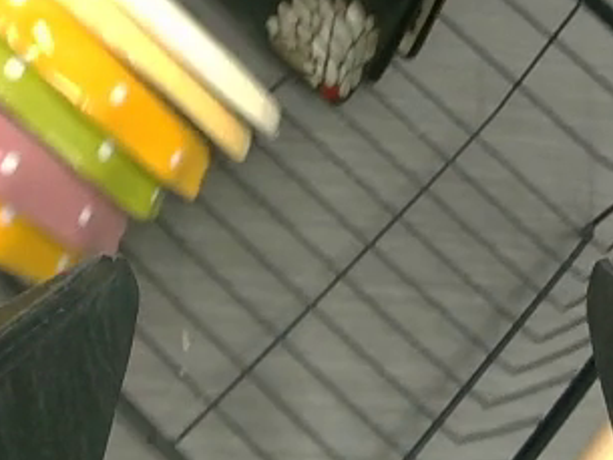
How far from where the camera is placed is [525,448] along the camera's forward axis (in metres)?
0.32

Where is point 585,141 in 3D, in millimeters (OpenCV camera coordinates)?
(197, -62, 540)

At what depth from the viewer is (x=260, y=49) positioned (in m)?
0.53

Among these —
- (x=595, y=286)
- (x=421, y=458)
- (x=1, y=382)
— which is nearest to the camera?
(x=1, y=382)

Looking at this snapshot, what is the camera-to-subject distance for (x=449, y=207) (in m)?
0.51

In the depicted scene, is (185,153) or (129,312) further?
(185,153)

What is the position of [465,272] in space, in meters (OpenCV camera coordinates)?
(0.101, 0.027, 0.497)

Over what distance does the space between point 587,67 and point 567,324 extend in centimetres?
19.2

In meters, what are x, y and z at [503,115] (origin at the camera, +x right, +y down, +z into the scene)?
(0.138, -0.080, 0.539)

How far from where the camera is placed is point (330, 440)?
45.5 centimetres

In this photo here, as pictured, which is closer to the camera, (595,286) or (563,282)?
(595,286)

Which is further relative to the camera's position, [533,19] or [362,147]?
[533,19]

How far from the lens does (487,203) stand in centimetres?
51.5

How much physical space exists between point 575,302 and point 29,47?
35.8 centimetres

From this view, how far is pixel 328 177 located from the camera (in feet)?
1.65

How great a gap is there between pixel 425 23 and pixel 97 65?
0.758ft

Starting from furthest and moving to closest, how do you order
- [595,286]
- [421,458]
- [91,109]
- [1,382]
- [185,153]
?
[421,458] > [185,153] > [91,109] > [595,286] > [1,382]

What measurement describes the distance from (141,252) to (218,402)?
9.8 cm

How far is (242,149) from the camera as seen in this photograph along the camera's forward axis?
0.40m

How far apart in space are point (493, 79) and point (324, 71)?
0.13m

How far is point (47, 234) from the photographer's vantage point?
1.106ft

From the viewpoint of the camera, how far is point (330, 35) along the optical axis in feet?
1.58

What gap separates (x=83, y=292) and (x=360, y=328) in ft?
1.17
